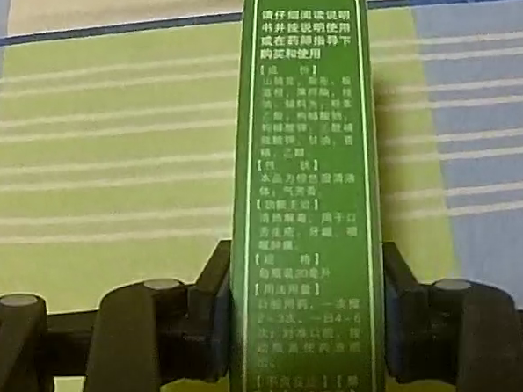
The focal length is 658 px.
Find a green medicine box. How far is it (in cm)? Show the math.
Position in the image: (305, 174)
Edges: (233, 210), (380, 210)
Size in the image = 380 - 233 = 147 px
Physical size ≈ 3.0 cm
Distance from the camera = focal length × physical size / size in the image = 658 × 3.0 / 147 = 13.4 cm
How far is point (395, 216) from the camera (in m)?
0.189
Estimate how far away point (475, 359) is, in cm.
8.0
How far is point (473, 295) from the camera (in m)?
0.101
